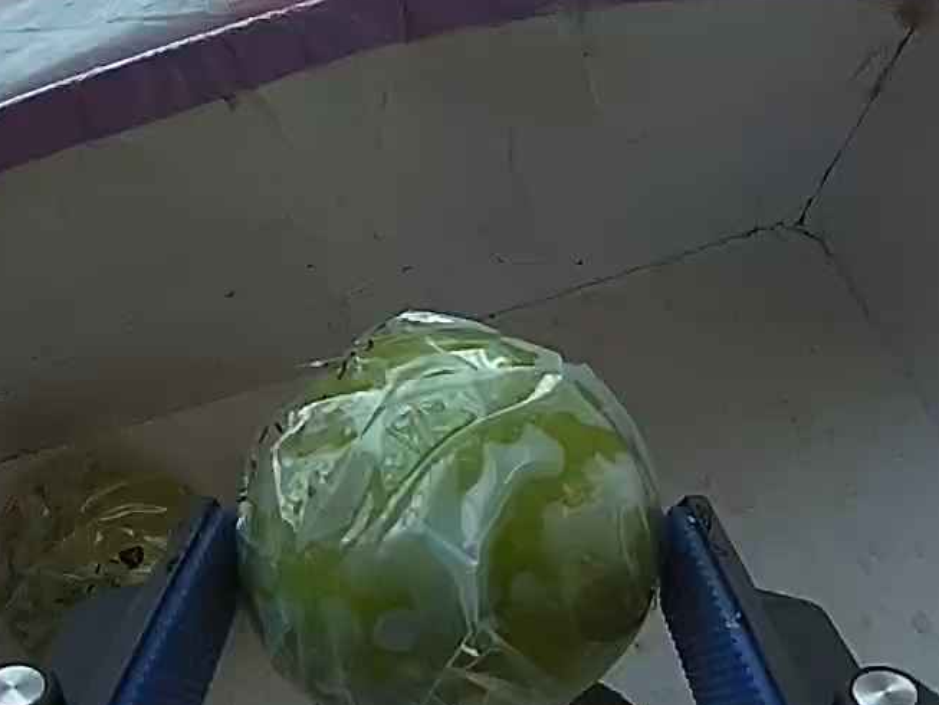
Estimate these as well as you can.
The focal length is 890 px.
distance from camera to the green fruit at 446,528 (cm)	9
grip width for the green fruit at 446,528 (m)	0.05
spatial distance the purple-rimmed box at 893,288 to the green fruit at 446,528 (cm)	21
